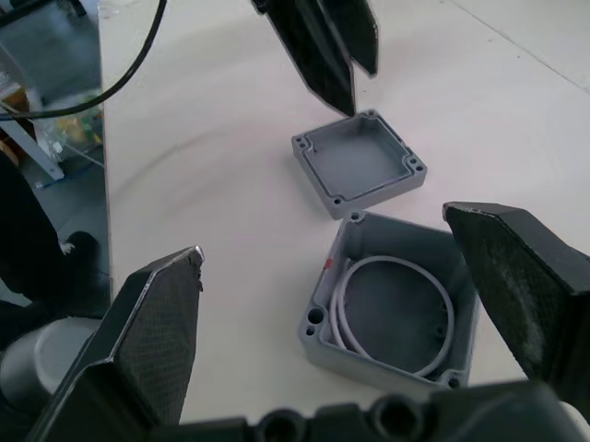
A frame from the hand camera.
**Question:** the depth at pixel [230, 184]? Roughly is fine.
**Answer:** about 10 in

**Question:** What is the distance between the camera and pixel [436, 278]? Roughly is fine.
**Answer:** about 7 in

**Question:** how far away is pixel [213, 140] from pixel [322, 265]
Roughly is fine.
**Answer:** about 6 in

